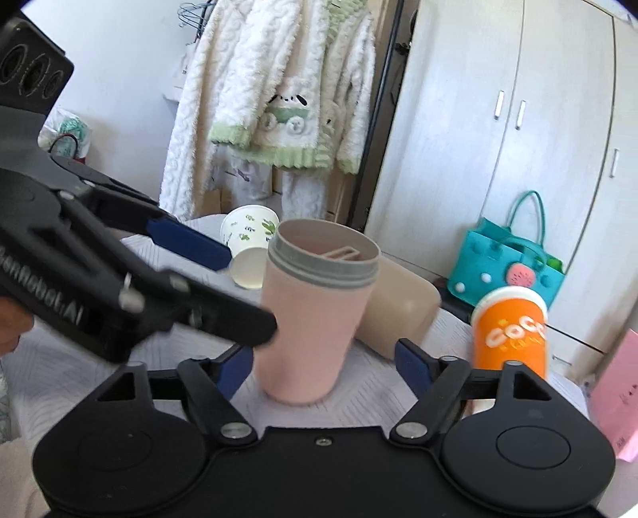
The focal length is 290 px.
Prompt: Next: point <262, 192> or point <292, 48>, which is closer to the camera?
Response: point <292, 48>

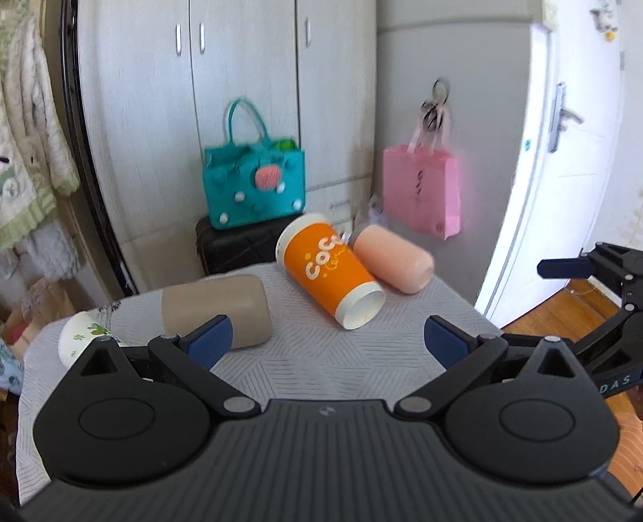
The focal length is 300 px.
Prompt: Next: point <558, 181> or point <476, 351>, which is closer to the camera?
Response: point <476, 351>

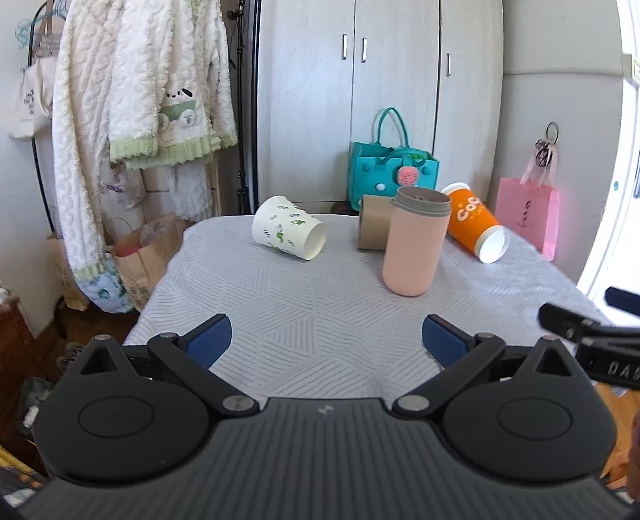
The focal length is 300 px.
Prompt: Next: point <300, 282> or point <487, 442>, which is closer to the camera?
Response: point <487, 442>

